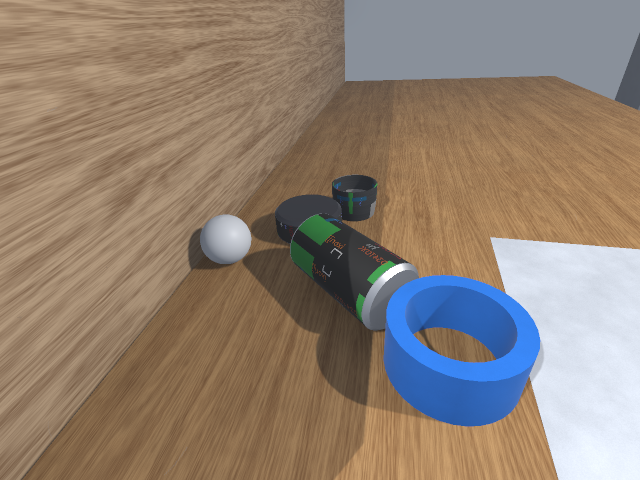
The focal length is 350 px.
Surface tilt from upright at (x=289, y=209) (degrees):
90
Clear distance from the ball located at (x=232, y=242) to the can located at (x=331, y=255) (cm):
5.7
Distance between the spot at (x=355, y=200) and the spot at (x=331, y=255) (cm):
16.4
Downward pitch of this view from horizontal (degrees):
32
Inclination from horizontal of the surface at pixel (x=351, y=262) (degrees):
34
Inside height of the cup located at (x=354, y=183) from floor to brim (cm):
4.0
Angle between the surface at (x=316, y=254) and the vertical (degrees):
33
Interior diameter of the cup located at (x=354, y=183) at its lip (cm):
5.9
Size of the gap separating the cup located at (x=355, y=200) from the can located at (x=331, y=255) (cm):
8.1
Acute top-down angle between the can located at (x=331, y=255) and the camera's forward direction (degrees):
33
